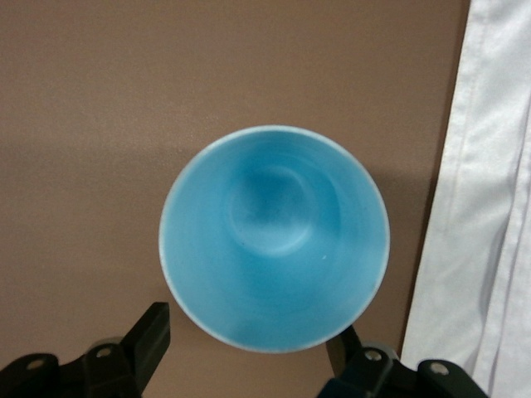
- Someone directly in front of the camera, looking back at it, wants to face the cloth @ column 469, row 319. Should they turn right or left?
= left
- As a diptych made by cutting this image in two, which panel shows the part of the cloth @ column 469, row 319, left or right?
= right
